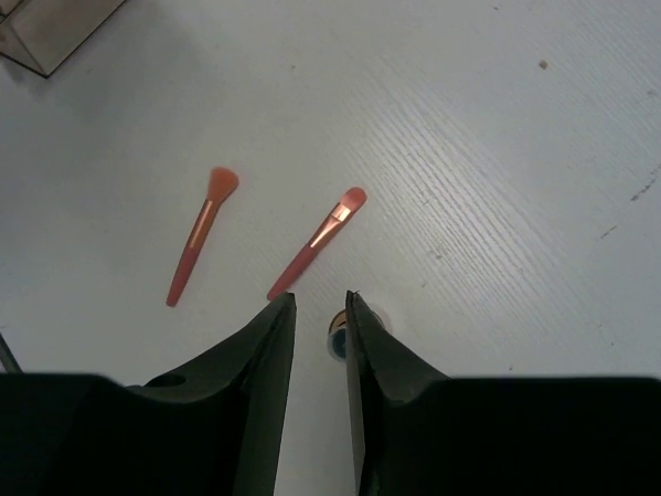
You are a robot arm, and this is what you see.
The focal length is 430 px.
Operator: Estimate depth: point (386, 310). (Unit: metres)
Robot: Depth: 0.314 metres.
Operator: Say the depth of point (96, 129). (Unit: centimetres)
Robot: Point (96, 129) sits about 37.8 centimetres away.
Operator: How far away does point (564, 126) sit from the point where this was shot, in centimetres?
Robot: Roughly 30.1 centimetres from the viewpoint.
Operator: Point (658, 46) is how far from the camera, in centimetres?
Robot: Estimated at 29.4 centimetres.
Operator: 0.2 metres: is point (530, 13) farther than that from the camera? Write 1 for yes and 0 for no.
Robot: 1
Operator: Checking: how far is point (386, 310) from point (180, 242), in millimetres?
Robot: Just about 174 millimetres.
